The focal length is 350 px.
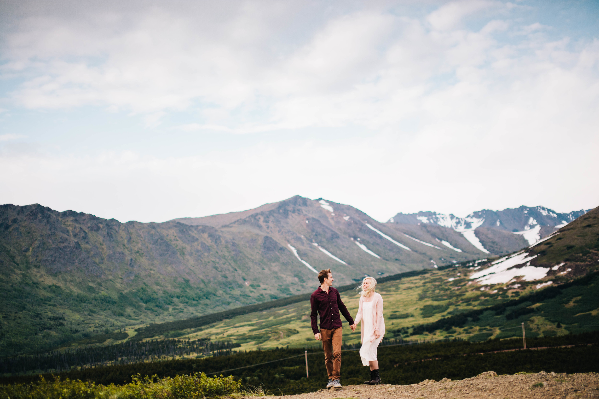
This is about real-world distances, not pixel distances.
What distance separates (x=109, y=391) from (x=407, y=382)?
101 feet

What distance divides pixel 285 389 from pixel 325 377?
11639 millimetres

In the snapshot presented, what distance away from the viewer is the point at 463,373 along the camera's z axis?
1387 inches

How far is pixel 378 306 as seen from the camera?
14.5 m

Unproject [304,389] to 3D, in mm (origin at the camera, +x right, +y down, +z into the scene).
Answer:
(513, 19890, 36594)

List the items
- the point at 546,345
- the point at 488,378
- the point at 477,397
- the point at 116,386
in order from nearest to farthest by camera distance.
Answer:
the point at 477,397
the point at 488,378
the point at 116,386
the point at 546,345

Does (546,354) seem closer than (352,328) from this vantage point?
No

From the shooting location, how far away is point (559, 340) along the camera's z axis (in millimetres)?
45000

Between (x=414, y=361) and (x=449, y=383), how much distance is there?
41464 millimetres

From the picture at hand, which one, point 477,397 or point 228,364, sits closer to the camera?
point 477,397

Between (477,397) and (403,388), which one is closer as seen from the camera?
(477,397)

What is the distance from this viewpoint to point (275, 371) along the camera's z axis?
60.7 m

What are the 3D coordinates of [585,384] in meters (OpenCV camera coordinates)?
(10.65, 6.91, 13.06)

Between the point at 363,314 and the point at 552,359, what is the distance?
2853 centimetres

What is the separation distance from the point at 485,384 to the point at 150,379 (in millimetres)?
15620

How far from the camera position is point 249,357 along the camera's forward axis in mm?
78062

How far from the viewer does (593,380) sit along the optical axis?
13523 millimetres

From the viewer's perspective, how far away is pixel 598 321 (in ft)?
253

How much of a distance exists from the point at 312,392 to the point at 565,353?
29.9m

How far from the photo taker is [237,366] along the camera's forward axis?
69.9 m

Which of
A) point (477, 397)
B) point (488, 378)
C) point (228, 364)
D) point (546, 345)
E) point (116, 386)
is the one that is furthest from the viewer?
point (228, 364)

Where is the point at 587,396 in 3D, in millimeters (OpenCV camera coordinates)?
(9800, 6729, 11930)

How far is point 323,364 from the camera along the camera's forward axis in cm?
6450
